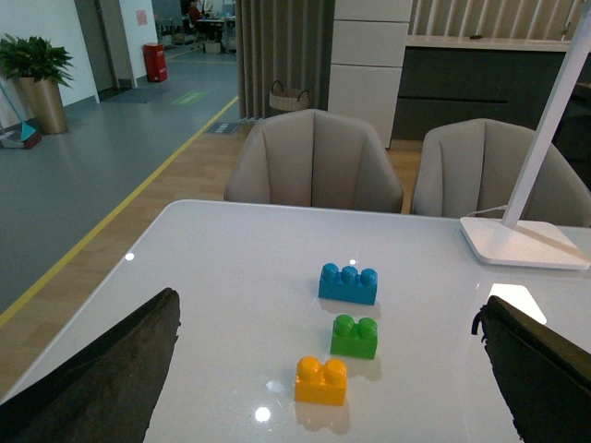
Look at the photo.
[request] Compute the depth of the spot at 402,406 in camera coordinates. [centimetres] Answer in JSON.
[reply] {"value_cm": 46.0}
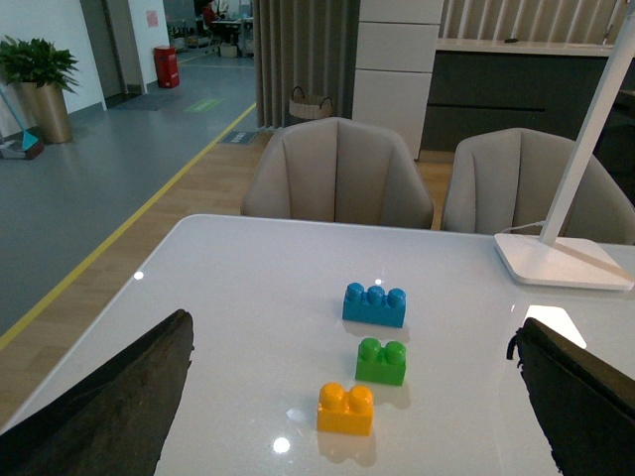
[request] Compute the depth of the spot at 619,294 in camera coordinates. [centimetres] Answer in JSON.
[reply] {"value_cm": 71.8}
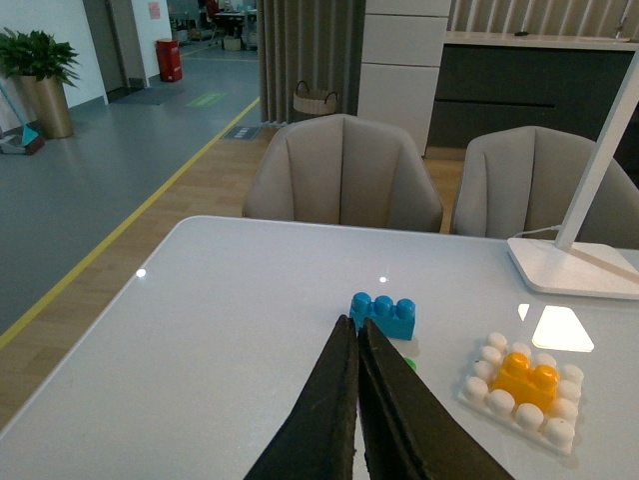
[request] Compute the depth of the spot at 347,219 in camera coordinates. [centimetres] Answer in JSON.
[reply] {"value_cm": 100.4}
